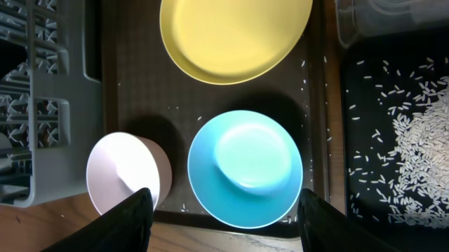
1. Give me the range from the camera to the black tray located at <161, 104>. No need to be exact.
Approx. 32 cm
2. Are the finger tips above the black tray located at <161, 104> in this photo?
No
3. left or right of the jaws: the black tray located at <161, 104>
Left
